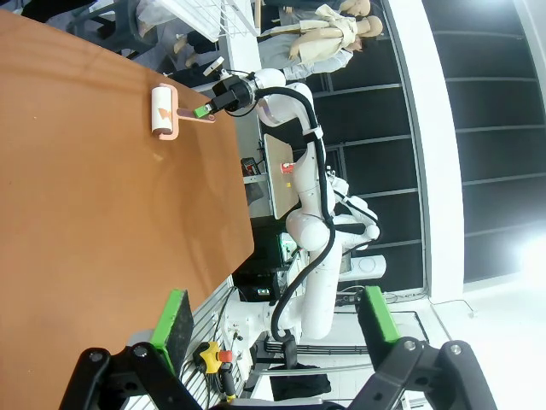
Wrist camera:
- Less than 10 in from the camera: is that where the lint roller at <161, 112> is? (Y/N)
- N.
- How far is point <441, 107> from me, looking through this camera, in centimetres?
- 328.1 cm.
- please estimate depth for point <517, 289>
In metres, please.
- 3.177 m.
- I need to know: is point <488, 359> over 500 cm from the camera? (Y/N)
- N.
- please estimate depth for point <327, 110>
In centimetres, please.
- 363.7 cm.
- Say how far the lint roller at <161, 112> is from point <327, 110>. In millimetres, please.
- 3304 mm.
